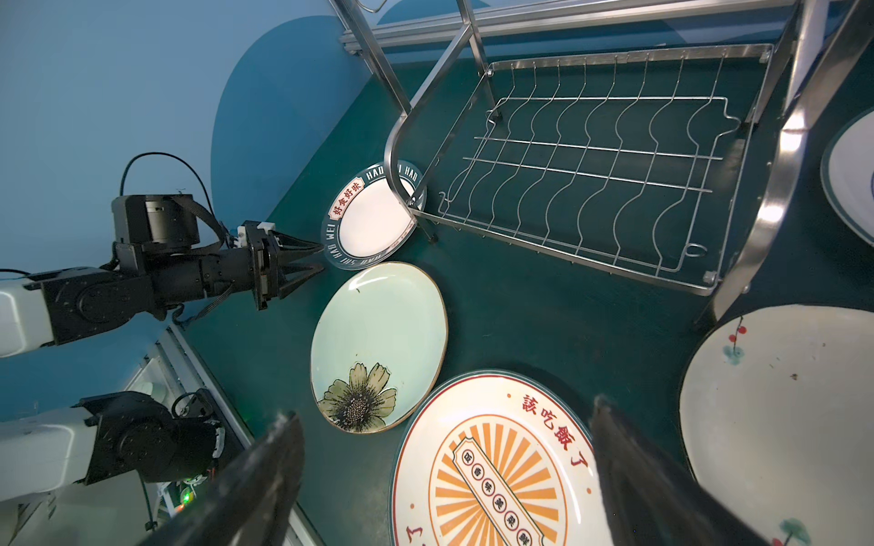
Sideways adjustment for the dish rack at column 587, row 164?
A. 18.9 centimeters right B. 18.9 centimeters left
A
Quick check: fingertips to the dish rack at column 587, row 164, along the approach axis, how far?
A. 18.0 centimeters B. 33.9 centimeters C. 64.0 centimeters D. 9.6 centimeters
B
My hand camera: how far up or down to the dish rack at column 587, row 164 from my aim?
1.0 centimeters up
